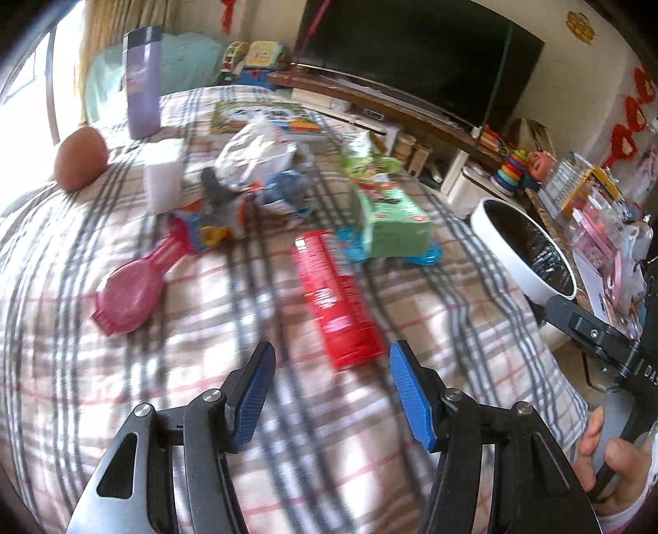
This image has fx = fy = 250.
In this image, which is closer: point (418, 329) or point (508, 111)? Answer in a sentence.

Point (418, 329) is in front.

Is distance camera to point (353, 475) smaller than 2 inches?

no

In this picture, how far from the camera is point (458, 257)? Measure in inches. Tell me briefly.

Depth: 9.5 inches.

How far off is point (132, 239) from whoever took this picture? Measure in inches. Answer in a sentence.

I'd say 6.4 inches.

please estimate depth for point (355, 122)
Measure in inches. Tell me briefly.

40.9 inches, roughly.

